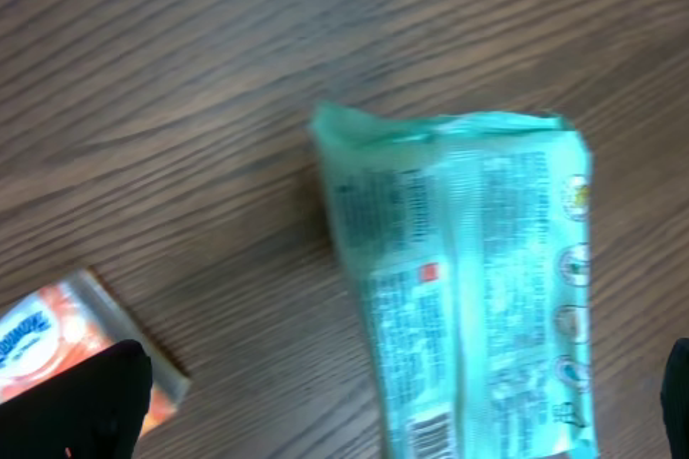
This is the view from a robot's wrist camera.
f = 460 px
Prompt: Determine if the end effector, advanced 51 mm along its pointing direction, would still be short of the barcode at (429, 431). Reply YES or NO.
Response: NO

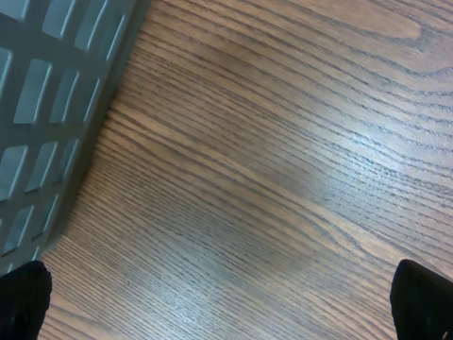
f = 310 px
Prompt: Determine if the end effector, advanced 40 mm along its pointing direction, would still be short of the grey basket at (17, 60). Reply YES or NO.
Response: YES

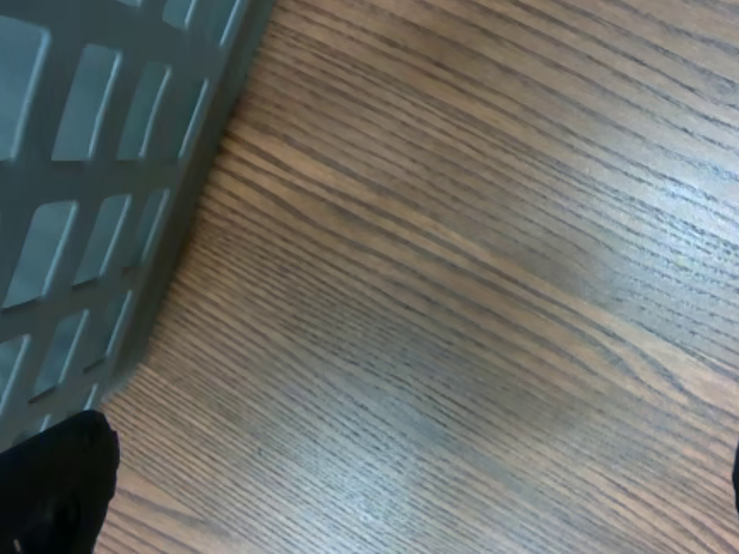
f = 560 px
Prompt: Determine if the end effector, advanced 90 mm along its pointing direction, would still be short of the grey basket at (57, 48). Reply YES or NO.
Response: NO

